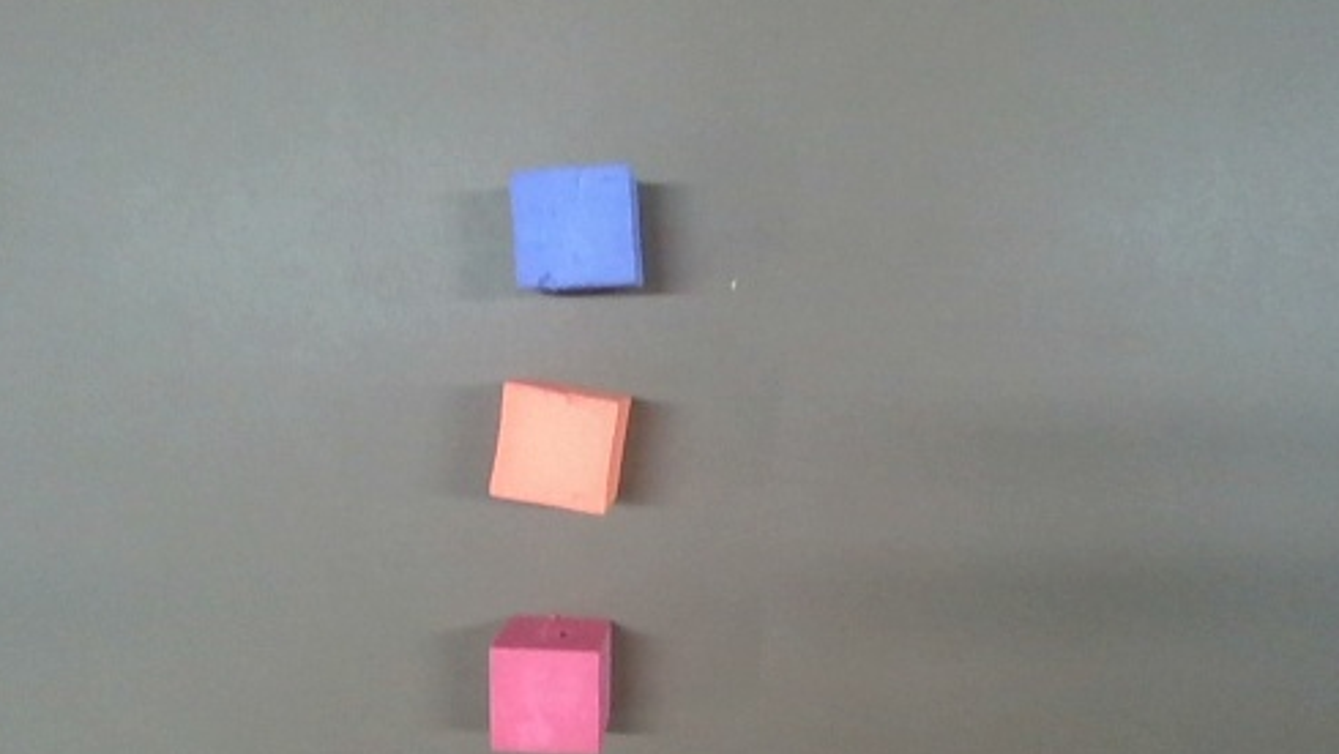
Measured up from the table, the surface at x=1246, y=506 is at 0 mm.
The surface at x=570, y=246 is 57 mm above the table.
